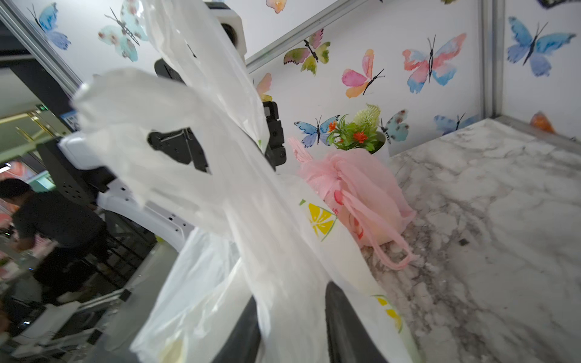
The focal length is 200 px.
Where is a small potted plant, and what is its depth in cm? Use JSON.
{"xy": [356, 134], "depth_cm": 45.6}
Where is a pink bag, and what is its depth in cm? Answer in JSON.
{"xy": [349, 179], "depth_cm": 37.2}
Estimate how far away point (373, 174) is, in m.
0.379
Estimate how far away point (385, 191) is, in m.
0.376
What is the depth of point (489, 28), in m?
0.465
